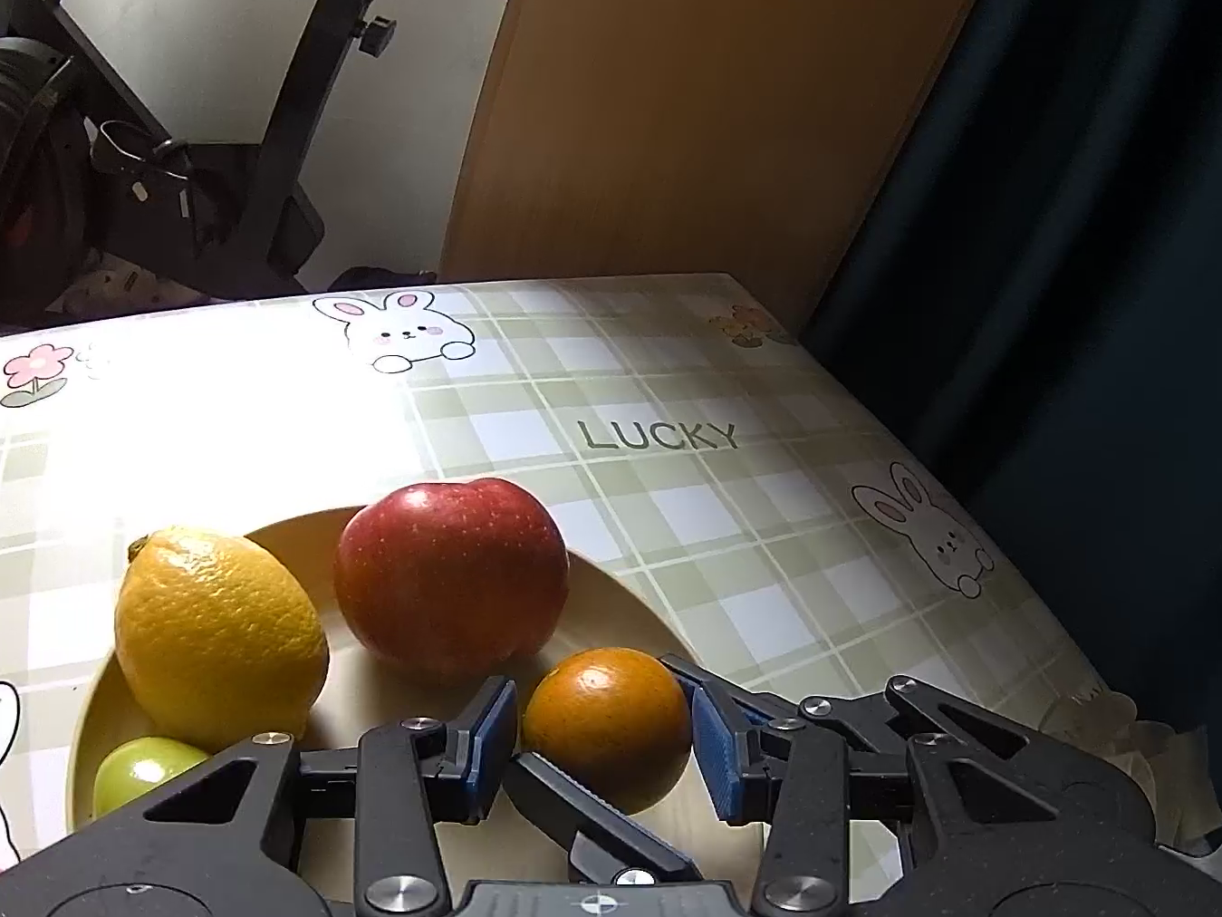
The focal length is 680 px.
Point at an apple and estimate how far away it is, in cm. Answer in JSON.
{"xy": [450, 578], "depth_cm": 17.5}
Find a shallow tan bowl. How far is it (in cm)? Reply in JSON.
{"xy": [360, 697], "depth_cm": 19.4}
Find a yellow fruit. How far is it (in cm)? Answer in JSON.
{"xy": [218, 632], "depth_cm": 14.0}
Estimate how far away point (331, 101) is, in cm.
91.2
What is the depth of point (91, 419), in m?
0.233
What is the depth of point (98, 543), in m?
0.199
